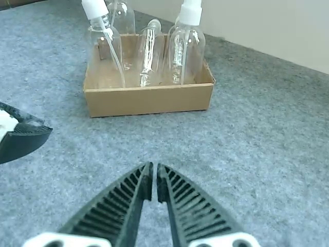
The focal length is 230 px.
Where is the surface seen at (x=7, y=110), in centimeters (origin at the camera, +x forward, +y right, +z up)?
(19.9, -13.9, 1.1)

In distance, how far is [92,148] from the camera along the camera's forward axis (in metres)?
0.251

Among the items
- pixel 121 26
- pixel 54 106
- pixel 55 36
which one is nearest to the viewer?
pixel 54 106

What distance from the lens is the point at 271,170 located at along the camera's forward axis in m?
0.243

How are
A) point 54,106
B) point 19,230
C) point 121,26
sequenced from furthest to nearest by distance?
point 121,26
point 54,106
point 19,230

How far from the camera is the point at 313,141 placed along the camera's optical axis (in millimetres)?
276

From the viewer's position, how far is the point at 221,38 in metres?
0.473

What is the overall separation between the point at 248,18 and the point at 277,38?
0.063 meters

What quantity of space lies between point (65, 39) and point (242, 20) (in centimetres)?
33.3

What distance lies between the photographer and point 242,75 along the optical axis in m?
0.374

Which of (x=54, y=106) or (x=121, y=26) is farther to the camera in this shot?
(x=121, y=26)

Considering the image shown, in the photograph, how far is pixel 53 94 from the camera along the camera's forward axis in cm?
31.6

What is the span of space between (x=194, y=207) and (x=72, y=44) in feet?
1.381

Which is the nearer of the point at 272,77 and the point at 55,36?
the point at 272,77

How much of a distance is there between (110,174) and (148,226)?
6.5 centimetres

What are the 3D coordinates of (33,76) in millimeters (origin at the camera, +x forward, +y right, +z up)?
(344, -201, 69)

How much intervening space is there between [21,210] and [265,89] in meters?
0.335

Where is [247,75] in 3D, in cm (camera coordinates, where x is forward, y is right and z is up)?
(37.6, 12.5, 7.8)

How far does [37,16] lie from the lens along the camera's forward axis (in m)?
0.518

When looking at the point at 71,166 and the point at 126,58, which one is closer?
the point at 71,166

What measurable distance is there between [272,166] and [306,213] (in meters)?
0.053

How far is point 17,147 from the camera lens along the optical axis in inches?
5.81

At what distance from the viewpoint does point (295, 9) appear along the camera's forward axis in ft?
1.217
